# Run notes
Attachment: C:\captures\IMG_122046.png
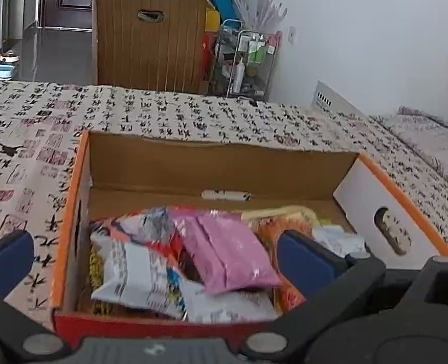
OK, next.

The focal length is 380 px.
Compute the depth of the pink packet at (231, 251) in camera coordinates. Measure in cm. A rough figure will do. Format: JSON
{"result_cm": 29}
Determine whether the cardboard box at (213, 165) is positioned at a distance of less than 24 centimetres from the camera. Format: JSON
{"result": false}
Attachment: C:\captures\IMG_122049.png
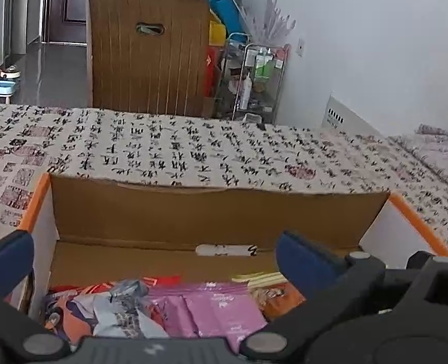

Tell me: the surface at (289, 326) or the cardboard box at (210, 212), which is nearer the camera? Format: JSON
{"result": "surface at (289, 326)"}
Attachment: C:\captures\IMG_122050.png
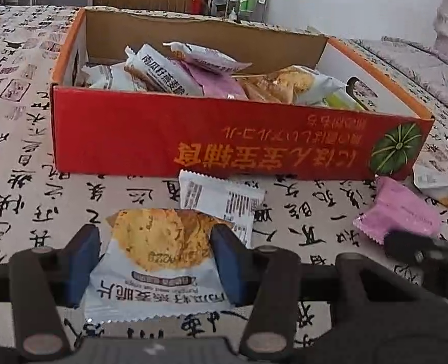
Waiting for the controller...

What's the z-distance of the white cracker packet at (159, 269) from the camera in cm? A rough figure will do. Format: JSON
{"result_cm": 13}
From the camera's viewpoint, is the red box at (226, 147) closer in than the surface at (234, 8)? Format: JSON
{"result": true}
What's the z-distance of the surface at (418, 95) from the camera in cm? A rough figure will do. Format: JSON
{"result_cm": 62}
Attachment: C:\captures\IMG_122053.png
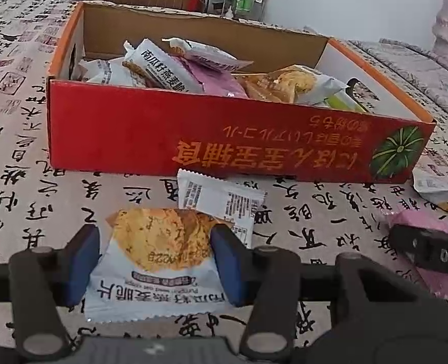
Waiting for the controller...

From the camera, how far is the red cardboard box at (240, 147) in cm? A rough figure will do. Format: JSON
{"result_cm": 27}
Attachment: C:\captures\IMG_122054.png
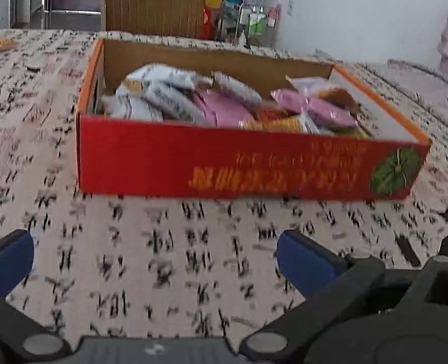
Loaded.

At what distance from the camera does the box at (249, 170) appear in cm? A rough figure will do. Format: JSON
{"result_cm": 30}
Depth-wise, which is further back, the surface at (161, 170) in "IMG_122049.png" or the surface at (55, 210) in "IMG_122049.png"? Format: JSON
{"result": "surface at (161, 170) in \"IMG_122049.png\""}
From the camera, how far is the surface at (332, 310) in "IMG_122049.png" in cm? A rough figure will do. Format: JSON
{"result_cm": 8}
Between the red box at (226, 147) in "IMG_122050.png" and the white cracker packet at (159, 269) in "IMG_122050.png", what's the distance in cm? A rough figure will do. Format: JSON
{"result_cm": 16}
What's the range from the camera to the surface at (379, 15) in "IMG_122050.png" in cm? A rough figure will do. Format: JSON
{"result_cm": 122}
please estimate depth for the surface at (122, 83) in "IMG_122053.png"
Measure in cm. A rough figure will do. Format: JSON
{"result_cm": 25}
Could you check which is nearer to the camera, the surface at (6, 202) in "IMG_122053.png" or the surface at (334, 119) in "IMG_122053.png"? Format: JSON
{"result": "surface at (6, 202) in \"IMG_122053.png\""}
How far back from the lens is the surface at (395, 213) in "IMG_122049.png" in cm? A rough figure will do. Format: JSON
{"result_cm": 35}
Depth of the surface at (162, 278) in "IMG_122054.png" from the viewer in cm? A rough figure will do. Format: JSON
{"result_cm": 24}
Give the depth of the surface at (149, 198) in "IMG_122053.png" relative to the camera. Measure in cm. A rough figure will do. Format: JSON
{"result_cm": 25}
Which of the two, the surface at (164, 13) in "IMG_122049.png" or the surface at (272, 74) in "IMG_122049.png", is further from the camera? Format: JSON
{"result": "surface at (272, 74) in \"IMG_122049.png\""}
